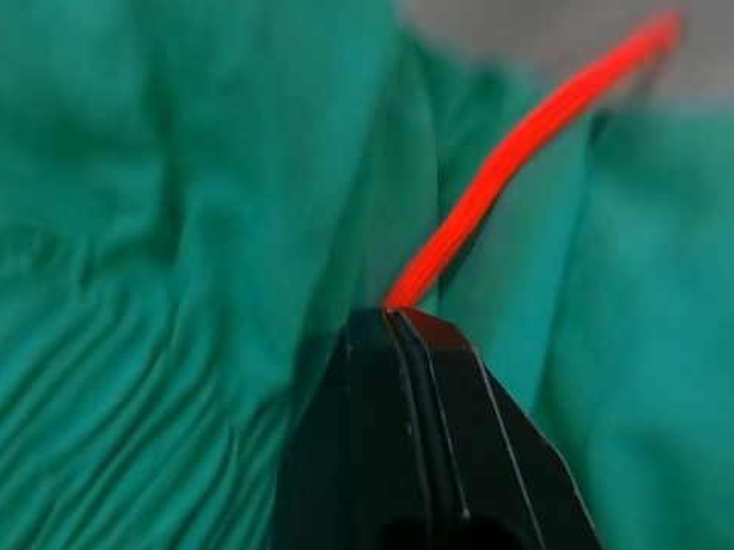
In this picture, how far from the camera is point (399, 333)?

0.079 m.

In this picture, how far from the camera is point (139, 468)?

0.068 m.

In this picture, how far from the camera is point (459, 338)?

0.082 m.

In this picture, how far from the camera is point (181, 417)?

0.071 m.

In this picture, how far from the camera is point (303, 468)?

0.064 m.

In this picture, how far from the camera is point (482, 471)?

0.062 m.

